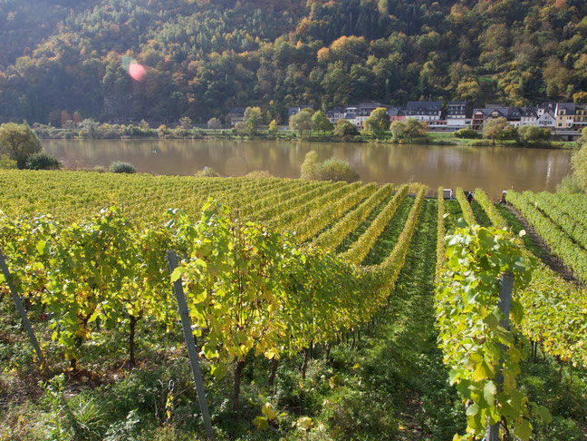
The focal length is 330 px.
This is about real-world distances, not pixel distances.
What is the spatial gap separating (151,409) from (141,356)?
1.46 meters

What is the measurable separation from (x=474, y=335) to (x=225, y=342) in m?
2.41

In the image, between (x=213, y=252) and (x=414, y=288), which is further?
(x=414, y=288)

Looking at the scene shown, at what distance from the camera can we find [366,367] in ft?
20.5

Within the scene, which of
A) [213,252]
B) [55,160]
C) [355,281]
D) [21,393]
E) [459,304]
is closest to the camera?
[459,304]

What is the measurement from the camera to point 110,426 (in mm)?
3402

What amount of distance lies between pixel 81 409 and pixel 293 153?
63.1 m

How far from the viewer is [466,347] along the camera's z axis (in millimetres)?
2664

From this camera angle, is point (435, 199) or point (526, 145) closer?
point (435, 199)

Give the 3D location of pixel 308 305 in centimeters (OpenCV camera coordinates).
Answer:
(22, 128, 500)

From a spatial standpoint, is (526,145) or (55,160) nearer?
(55,160)

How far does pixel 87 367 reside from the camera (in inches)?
190

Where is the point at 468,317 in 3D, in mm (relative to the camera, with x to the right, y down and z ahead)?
(1358, 748, 2563)

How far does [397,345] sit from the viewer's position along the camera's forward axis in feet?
25.3

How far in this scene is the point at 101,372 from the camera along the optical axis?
4.72 meters

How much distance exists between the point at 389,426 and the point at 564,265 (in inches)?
639

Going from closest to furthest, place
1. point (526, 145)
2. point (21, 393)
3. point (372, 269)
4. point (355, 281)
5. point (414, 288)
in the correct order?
1. point (21, 393)
2. point (355, 281)
3. point (372, 269)
4. point (414, 288)
5. point (526, 145)

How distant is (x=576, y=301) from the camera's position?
19.8 ft

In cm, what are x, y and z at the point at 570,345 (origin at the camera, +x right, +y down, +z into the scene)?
(483, 217, 575)

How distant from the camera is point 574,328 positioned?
5759mm

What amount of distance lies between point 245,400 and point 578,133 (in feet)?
297

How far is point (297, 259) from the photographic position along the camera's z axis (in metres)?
5.02

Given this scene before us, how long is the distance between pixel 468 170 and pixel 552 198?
22.5m
